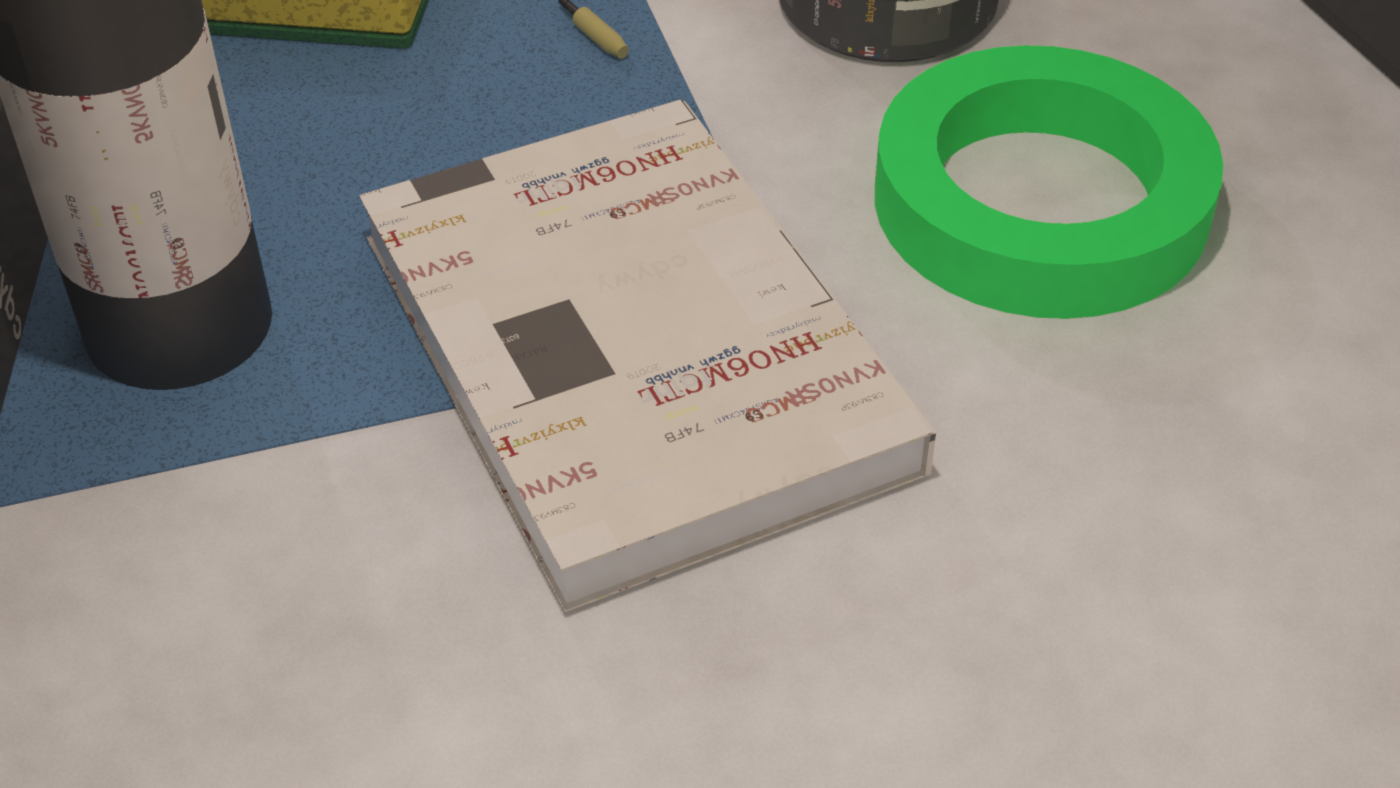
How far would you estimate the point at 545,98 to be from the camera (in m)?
0.697

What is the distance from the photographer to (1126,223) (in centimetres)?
61.5

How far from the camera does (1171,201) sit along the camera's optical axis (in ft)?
2.043

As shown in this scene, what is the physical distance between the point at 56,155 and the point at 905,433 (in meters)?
0.253

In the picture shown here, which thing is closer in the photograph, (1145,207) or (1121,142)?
(1145,207)

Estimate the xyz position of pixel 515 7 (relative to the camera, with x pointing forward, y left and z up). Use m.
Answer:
(0.736, 0.071, 0.149)

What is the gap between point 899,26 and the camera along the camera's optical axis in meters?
0.697

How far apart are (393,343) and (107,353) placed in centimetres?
8.8

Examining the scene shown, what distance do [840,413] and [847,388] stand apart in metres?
0.010

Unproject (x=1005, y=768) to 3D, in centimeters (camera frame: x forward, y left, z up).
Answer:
(50.4, -8.1, -9.9)

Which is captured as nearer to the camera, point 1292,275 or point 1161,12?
point 1292,275

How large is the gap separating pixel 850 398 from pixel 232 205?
194 millimetres

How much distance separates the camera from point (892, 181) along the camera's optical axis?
2.066 ft

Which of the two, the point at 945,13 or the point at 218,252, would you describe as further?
the point at 945,13

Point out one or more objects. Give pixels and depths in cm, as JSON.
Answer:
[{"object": "book", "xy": [640, 350], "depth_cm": 58.1}]

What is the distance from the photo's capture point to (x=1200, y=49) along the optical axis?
0.719 meters

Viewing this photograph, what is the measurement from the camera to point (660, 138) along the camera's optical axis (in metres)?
0.650

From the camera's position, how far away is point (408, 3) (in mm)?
707
